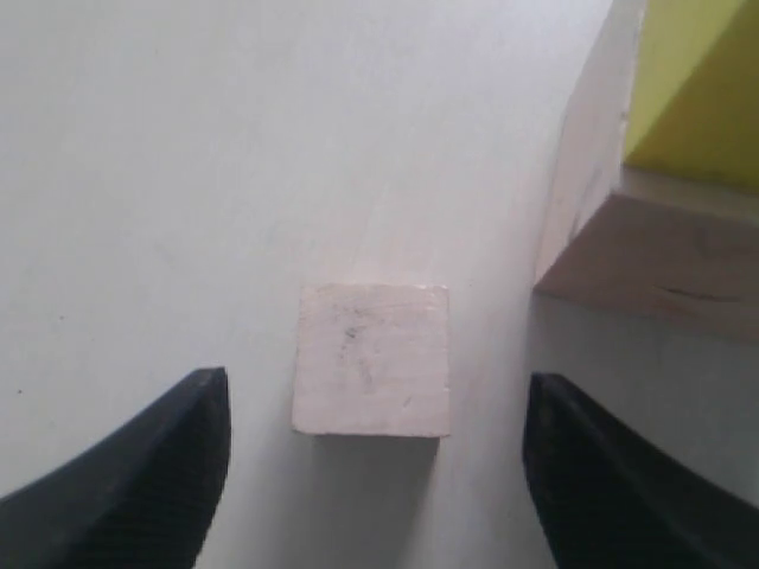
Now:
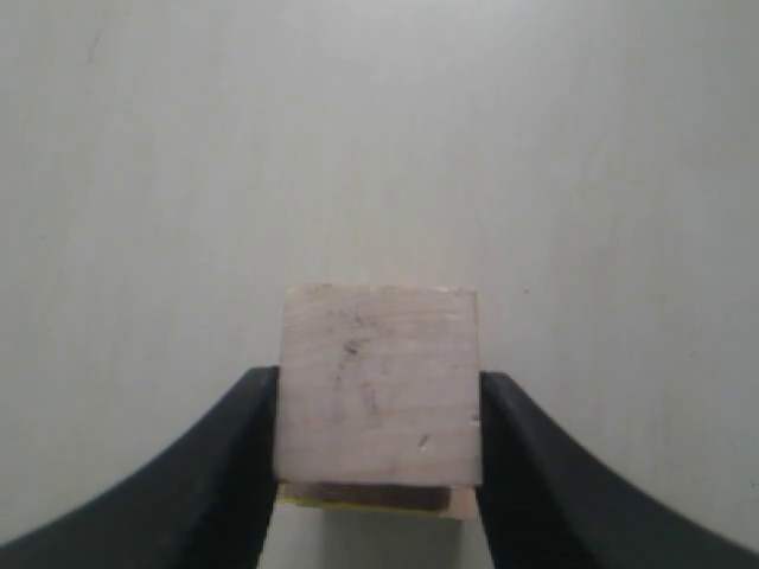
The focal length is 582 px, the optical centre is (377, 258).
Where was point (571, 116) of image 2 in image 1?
out of view
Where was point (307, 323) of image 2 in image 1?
moved
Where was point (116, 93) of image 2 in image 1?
out of view
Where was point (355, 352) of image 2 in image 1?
moved
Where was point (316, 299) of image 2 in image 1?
moved
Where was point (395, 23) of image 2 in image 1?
out of view
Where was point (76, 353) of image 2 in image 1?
[138, 42]
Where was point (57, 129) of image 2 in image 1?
out of view
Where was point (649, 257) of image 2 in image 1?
out of view
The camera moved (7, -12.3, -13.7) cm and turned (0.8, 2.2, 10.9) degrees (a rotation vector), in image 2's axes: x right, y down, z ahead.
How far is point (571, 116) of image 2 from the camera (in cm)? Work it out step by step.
In image 1: out of view, so can't triangulate
Depth ~ 39.5 cm
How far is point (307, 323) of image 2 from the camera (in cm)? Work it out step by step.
In image 1: it moved, so can't triangulate
Depth ~ 11.9 cm
